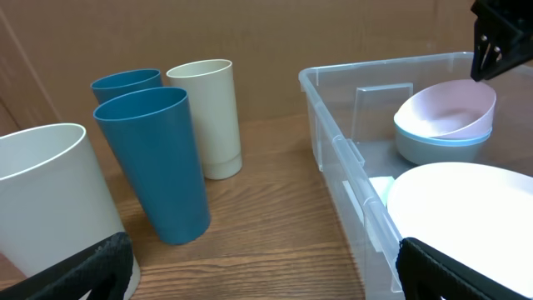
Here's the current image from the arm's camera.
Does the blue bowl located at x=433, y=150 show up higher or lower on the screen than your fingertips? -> higher
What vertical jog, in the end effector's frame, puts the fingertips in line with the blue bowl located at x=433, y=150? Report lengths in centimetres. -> 8.2cm down
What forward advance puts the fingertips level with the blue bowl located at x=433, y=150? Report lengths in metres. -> 0.246m
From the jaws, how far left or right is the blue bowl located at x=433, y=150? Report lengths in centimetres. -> 21.7cm right
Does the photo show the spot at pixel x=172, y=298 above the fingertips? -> no
